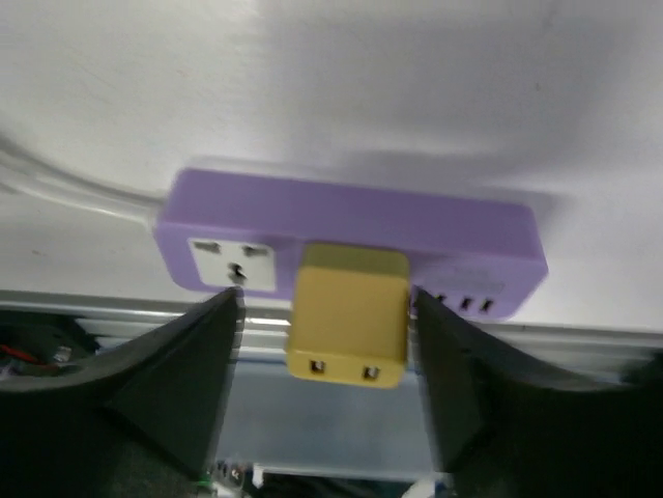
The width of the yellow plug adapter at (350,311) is 39 millimetres.
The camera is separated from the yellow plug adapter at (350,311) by 137 millimetres.
